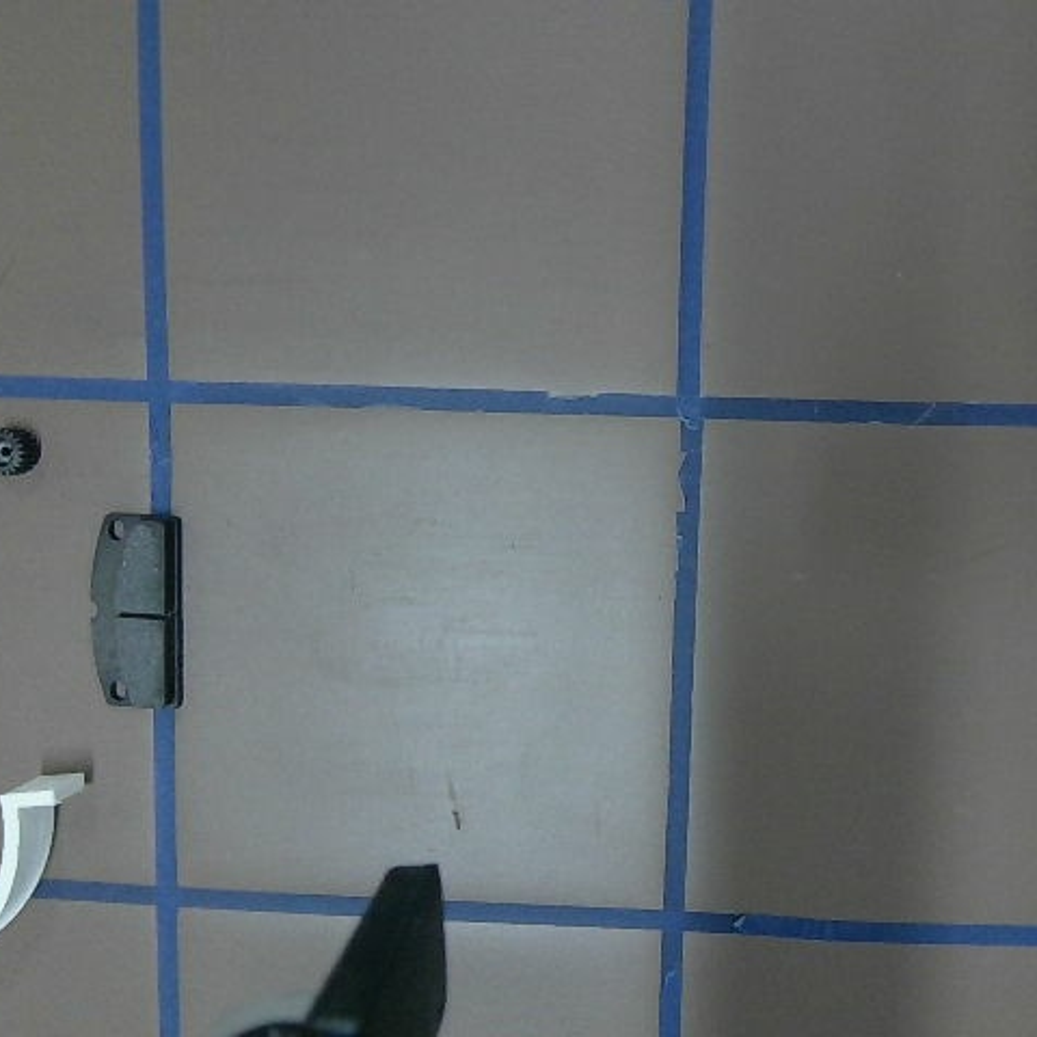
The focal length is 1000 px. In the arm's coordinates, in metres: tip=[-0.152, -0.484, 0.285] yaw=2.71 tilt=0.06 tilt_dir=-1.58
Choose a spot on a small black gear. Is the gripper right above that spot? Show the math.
Small black gear: at (7, 448)
Where the gripper would land: (714, 611)
Offset right in the image ≈ -0.320 m
Offset up in the image ≈ 0.082 m
Image right, in the arm's axes = (cos(yaw), sin(yaw)) = (cos(2.71), sin(2.71)) = (-0.908, 0.418)
Image up, in the arm's axes = (-sin(yaw), cos(yaw)) = (-0.418, -0.908)
Move = offset right · image right + offset up · image up = -0.320 · (-0.908, 0.418) + 0.082 · (-0.418, -0.908) = (0.256, -0.208) m
Target = tip + move = (-0.152, -0.484) + (0.256, -0.208) = (0.104, -0.692) m
Length of the move = √(0.256² + (-0.208)²) = 0.330 m
Lined up (within 0.02 m)? 0.330 ≥ 0.02, so no
